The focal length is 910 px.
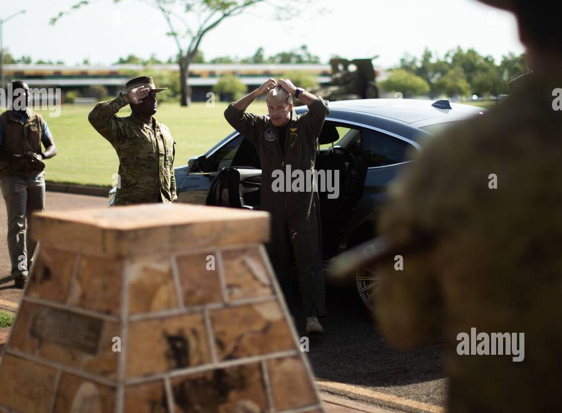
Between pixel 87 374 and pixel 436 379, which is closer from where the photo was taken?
pixel 87 374

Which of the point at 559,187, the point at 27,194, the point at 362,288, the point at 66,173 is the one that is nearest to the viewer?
the point at 559,187

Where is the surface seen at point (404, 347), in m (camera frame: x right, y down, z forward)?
(0.28, 0.32, 2.07)

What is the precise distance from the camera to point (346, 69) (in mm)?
37502

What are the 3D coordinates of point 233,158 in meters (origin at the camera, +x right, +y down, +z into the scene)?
(-0.44, -0.44, 8.54)

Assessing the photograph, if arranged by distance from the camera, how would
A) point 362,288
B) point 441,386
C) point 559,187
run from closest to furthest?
point 559,187, point 441,386, point 362,288

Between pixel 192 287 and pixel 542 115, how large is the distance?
1219mm

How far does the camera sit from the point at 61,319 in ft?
9.38

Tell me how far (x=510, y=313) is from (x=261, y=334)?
109 cm

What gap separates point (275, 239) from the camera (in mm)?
7194

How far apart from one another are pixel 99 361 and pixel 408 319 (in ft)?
3.39

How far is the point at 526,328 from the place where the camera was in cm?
190

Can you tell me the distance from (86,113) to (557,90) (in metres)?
57.4

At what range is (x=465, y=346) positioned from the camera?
2.06 metres

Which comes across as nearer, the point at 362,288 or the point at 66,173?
the point at 362,288

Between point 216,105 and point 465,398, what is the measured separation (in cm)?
7495

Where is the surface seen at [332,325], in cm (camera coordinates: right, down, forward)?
(43, 99, 762)

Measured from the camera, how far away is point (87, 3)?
59550 millimetres

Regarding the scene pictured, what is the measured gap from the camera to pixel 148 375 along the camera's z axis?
2.61 meters

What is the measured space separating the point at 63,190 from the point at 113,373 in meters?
17.6

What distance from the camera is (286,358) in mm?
2857

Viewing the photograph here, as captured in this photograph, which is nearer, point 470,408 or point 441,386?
point 470,408

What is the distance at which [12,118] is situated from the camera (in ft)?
30.0
